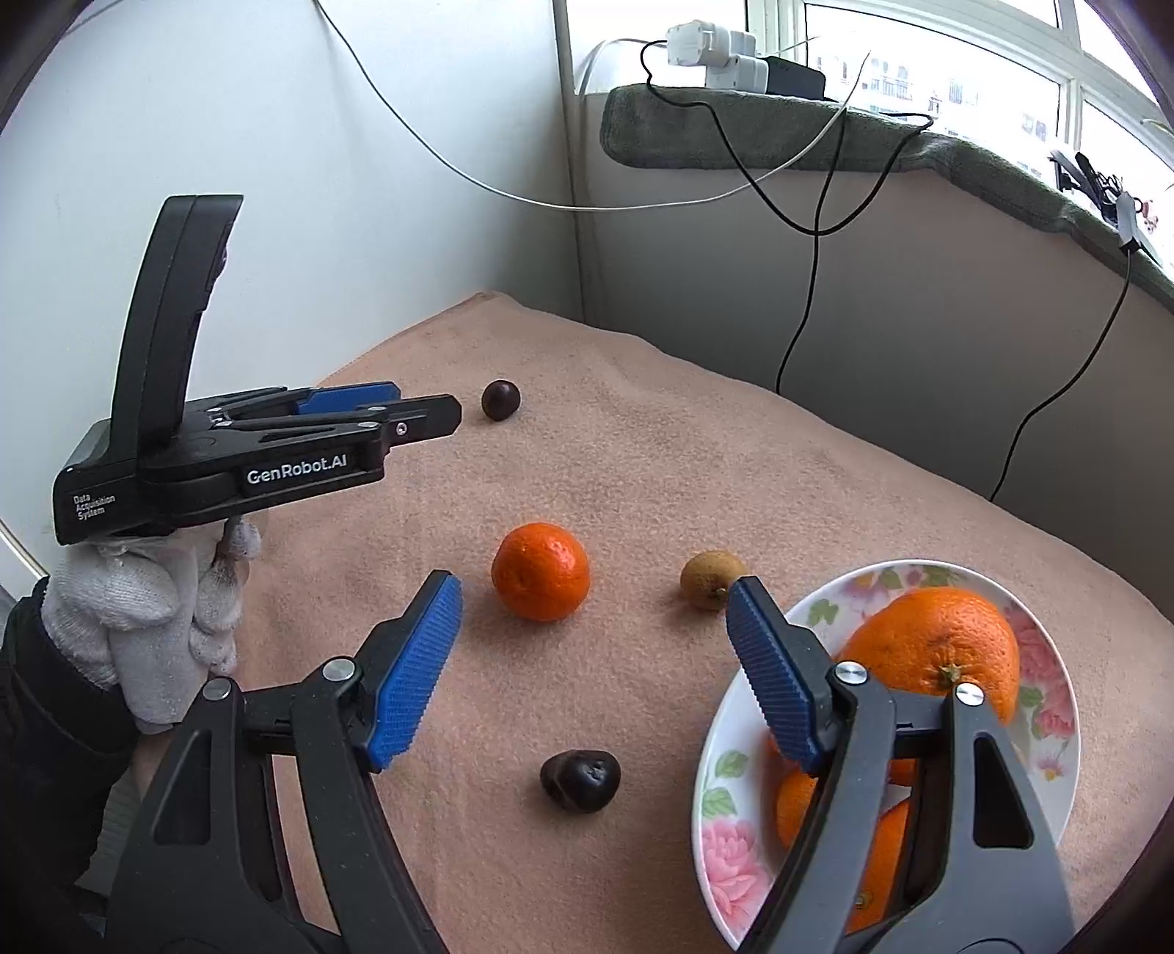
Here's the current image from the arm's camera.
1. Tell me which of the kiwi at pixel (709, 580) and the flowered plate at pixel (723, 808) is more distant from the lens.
the kiwi
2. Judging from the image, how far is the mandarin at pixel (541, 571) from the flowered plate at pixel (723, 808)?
10.9 centimetres
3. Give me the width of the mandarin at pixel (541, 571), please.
4.0 centimetres
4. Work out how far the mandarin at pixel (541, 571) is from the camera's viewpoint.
16.8 centimetres
